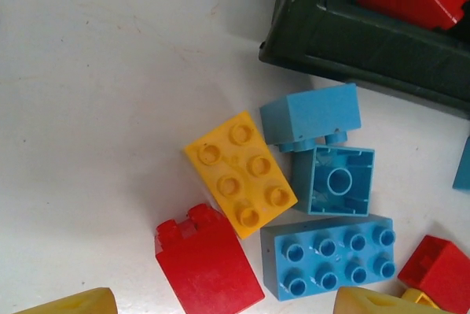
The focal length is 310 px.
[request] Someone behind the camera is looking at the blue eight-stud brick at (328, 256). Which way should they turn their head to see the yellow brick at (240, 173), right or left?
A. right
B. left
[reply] B. left
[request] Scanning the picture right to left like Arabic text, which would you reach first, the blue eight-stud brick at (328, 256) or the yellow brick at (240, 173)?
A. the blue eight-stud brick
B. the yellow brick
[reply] A. the blue eight-stud brick
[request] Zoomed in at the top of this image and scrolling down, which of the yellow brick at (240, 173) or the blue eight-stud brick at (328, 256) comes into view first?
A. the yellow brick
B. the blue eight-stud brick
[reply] A. the yellow brick
